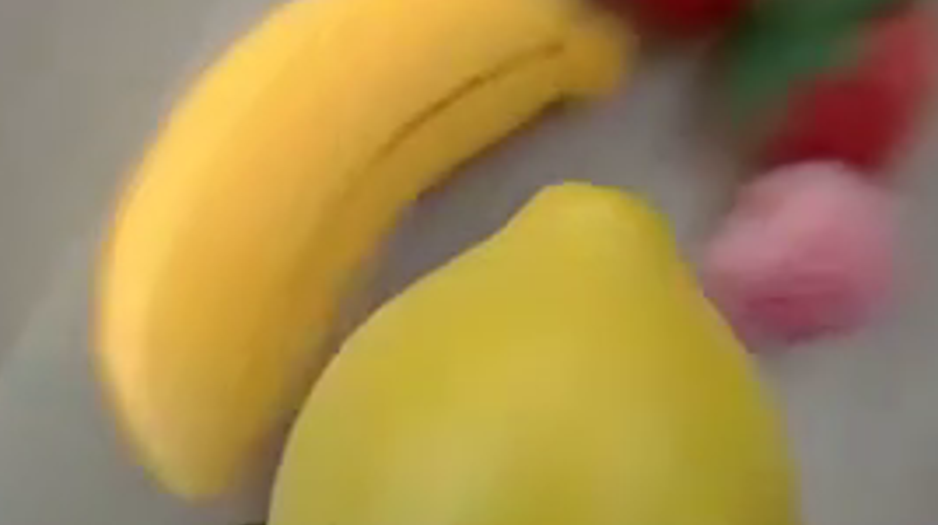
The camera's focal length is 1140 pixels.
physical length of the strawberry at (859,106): 1in
